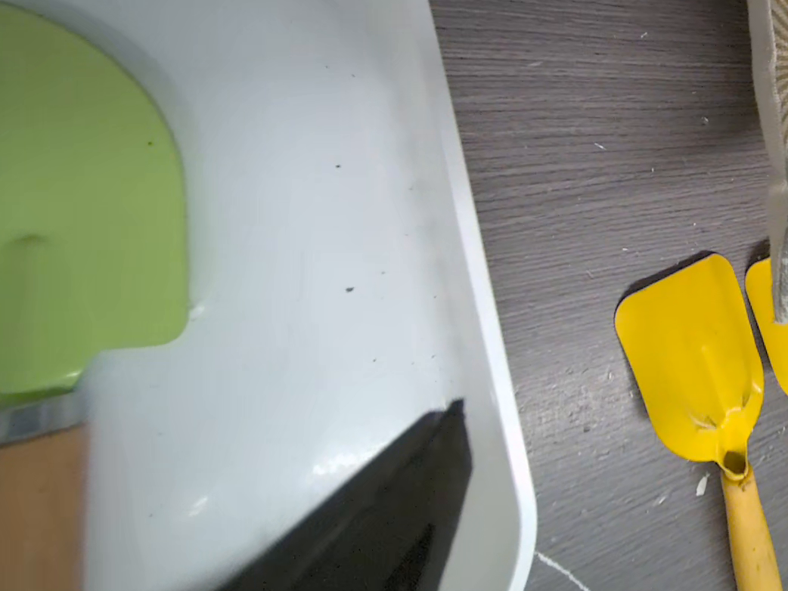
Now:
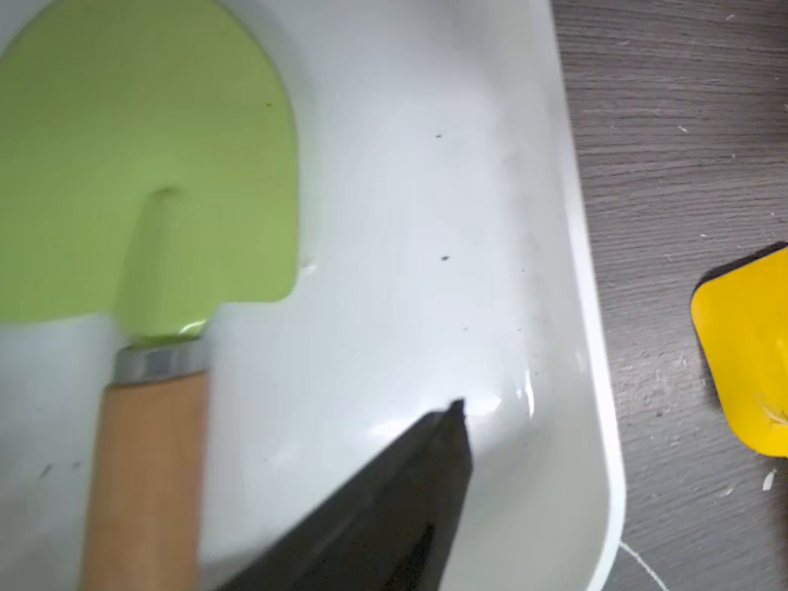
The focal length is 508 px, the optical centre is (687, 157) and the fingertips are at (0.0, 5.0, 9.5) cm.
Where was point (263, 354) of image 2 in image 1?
[149, 402]
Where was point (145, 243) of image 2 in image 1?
[6, 295]
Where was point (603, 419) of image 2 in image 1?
[510, 440]
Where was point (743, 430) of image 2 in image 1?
[671, 438]
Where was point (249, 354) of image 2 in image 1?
[132, 402]
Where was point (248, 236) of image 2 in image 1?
[126, 280]
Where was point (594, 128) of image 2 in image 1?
[506, 149]
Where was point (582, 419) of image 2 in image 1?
[493, 440]
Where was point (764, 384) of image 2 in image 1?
[690, 391]
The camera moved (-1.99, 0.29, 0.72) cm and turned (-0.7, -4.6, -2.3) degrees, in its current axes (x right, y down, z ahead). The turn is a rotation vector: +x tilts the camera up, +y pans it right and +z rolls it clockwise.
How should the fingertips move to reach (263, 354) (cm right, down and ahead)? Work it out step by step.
Match in image 1: (149, 402)
Lens distortion: small
Without the rotation = (149, 402) rotated by (0.7, 4.6, 2.3) degrees = (223, 357)
Parallax in x = 223 − 263 = -40 px
Pixels from centre = 223 − 687 = -464 px
Depth = (focal length × move right − pixels from centre × move ahead) ÷ parallax = (508 × (-1.99) − (-464) × 0.72) ÷ (-40) = (-1010.92 − (-334.08)) ÷ (-40) = -676.84 ÷ (-40) = 16.9 cm
Right of the camera ≈ -14.2 cm
Down from the camera ≈ 6.2 cm
Offset = (right, down, depth) − fingertips = (-14.2, 6.2, 16.9) − (0.0, 5.0, 9.5) = (-14.2, 1.2, 7.4) cm
Between the fingers? no
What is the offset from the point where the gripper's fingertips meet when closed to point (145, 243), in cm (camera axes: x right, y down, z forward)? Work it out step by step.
Match in image 1: (6, 295)
Lens distortion: small
Without the rotation = (6, 295) rotated by (0.7, 4.6, 2.3) degrees = (107, 252)
Parallax in x = 107 − 145 = -38 px
Pixels from centre = 107 − 687 = -580 px
Depth = (focal length × move right − pixels from centre × move ahead) ÷ parallax = (508 × (-1.99) − (-580) × 0.72) ÷ (-38) = (-1010.92 − (-417.6)) ÷ (-38) = -593.32 ÷ (-38) = 15.6 cm
Right of the camera ≈ -16.7 cm
Down from the camera ≈ 2.5 cm
Offset = (right, down, depth) − fingertips = (-16.7, 2.5, 15.6) − (0.0, 5.0, 9.5) = (-16.7, -2.5, 6.1) cm
Between the fingers? no
